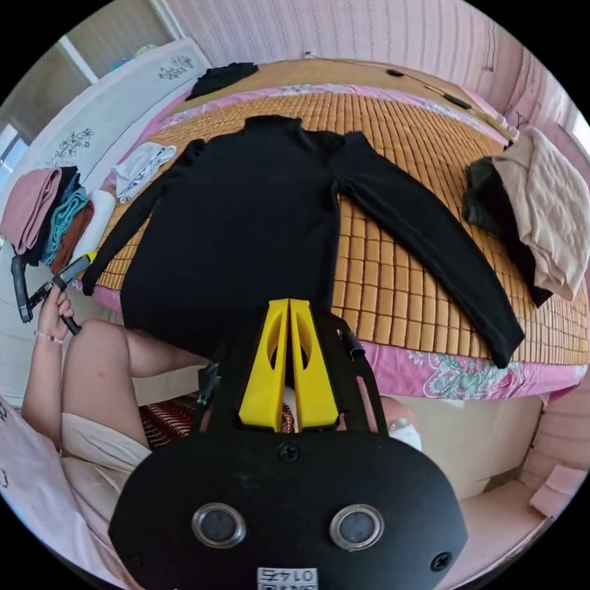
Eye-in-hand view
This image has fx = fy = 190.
> I'm trying to tell which is farther from the camera, point (404, 261) or point (266, 322). Tell me briefly.
Looks like point (404, 261).
> Now find how far point (153, 220) is from point (340, 282). Tell me briefly.
Close to 40.8 cm.
> which one closer to camera, point (175, 198) or point (340, 282)? Tell me briefly.
Point (340, 282) is closest.
